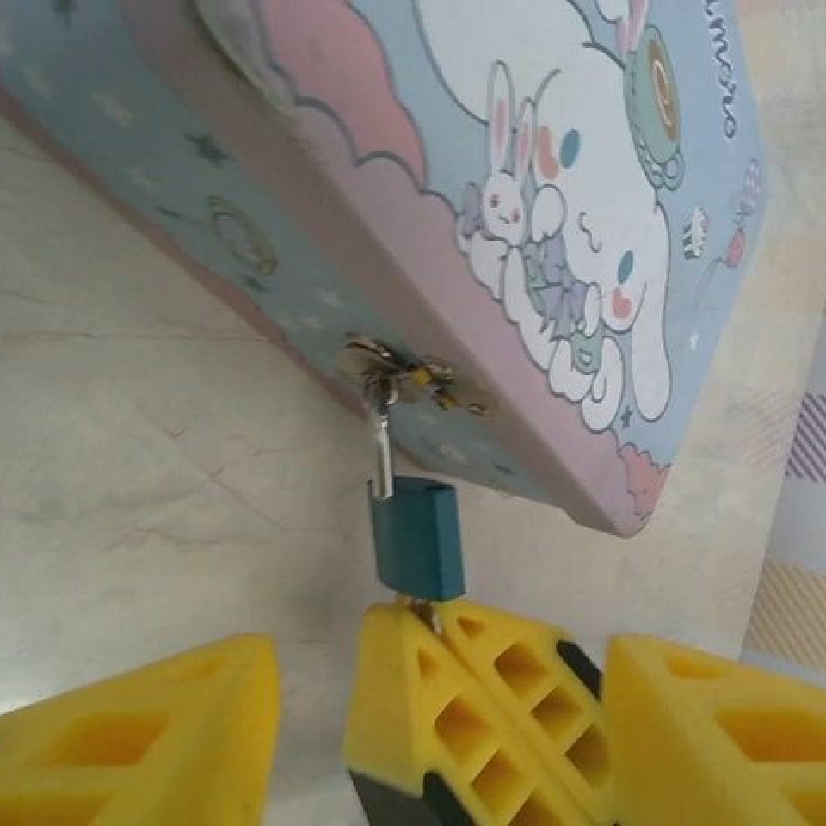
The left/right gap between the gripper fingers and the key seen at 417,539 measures 5 mm left.
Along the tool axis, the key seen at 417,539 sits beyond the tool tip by 49 mm.
